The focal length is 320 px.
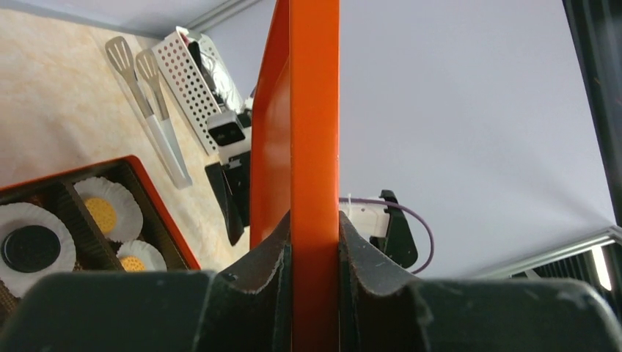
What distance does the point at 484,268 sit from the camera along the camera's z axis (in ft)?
3.344

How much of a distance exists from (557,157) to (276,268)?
107.1cm

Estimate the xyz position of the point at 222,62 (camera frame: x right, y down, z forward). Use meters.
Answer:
(-0.259, -0.314, 0.874)

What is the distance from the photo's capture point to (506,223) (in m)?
0.967

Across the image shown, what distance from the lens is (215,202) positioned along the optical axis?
70.4cm

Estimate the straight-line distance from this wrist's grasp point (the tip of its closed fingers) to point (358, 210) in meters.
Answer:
0.406

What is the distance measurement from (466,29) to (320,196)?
89.9 cm

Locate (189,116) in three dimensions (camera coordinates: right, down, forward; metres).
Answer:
(-0.292, -0.136, 0.729)

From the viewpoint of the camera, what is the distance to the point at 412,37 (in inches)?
32.72

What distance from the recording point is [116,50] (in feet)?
1.859

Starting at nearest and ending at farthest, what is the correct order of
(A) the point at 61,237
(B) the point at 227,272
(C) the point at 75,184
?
(B) the point at 227,272 < (A) the point at 61,237 < (C) the point at 75,184

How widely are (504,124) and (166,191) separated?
2.851 ft

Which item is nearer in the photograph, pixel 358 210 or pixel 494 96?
pixel 358 210

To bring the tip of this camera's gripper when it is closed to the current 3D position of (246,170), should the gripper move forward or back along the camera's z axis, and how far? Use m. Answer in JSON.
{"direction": "forward", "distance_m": 0.286}

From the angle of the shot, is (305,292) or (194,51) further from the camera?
(194,51)

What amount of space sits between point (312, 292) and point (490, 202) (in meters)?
0.999

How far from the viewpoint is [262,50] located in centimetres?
86.8

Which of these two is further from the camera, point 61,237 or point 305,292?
point 61,237

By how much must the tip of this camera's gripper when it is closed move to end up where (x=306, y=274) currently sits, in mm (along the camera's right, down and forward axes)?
(-3, 13, -47)

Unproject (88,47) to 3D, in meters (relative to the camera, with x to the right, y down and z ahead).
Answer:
(-0.377, -0.213, 0.518)

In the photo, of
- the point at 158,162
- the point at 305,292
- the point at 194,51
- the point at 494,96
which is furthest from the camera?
the point at 494,96

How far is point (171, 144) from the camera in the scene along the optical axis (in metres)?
0.627

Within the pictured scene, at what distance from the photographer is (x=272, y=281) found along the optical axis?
0.249ft

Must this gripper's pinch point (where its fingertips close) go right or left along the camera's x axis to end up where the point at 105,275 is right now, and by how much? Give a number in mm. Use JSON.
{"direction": "left", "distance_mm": 22}

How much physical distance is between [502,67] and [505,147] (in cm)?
22.2

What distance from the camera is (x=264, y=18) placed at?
2.765 ft

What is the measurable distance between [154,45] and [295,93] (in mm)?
763
